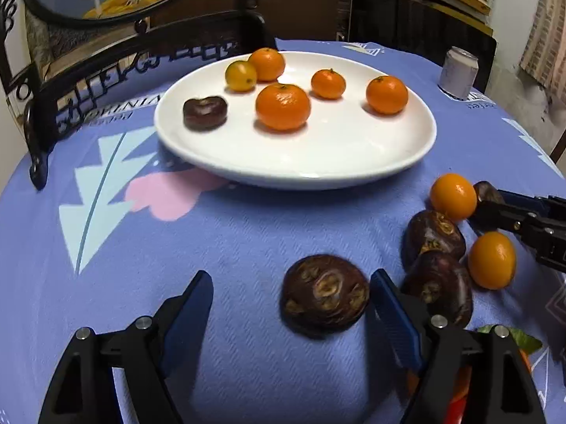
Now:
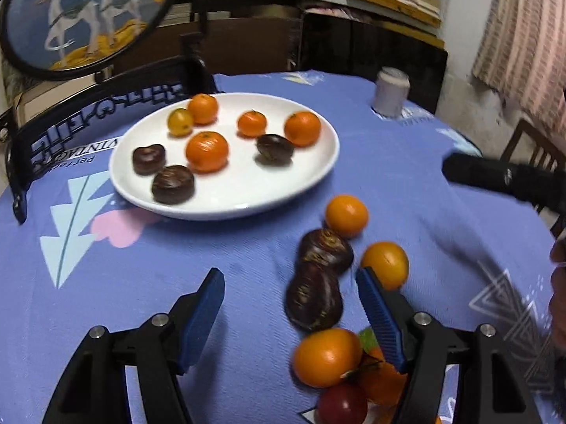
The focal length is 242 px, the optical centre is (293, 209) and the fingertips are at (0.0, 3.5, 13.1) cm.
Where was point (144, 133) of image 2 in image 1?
[195, 86]
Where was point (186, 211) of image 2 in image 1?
[265, 175]
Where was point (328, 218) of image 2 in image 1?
[436, 199]
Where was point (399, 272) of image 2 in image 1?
[508, 268]
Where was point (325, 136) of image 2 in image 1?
[414, 106]
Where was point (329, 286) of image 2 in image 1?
[464, 284]
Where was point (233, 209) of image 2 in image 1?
[326, 177]
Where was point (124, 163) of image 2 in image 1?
[174, 115]
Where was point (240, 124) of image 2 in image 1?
[314, 83]
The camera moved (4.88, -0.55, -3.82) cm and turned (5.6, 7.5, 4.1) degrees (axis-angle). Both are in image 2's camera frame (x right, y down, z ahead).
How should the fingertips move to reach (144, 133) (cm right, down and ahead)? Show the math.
Same point in image 1: (195, 86)
Lens distortion: too large to triangulate
Estimated depth ≈ 25.7 cm
Right of the camera ≈ -19.3 cm
Down from the camera ≈ -9.8 cm
Offset = (right, down, depth) - fingertips = (-19.3, -9.8, 25.7) - (0.0, 3.5, 13.1) = (-19.3, -13.3, 12.6) cm
Is that point where the fingertips would close? no
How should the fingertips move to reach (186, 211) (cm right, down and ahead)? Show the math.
Same point in image 1: (265, 175)
Lens distortion: too large to triangulate
Estimated depth ≈ 15.6 cm
Right of the camera ≈ -7.4 cm
Down from the camera ≈ 0.1 cm
Offset = (right, down, depth) - fingertips = (-7.4, 0.1, 15.6) - (0.0, 3.5, 13.1) = (-7.4, -3.4, 2.5) cm
Is that point where the fingertips would close? no
